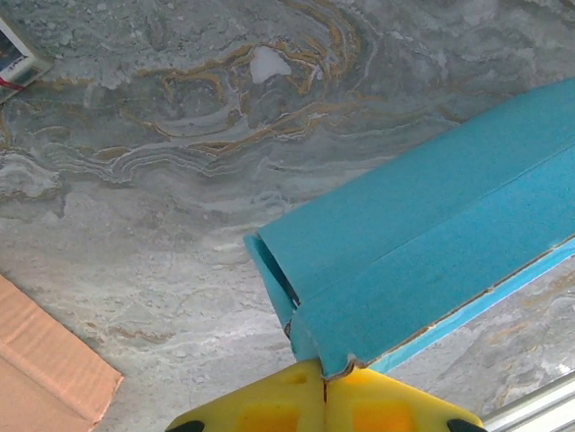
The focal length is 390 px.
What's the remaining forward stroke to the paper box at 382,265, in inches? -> 0.7in
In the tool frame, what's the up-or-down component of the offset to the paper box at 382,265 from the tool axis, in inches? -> up 0.8in
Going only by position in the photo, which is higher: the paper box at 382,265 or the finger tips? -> the paper box at 382,265
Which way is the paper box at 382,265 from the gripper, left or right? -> right
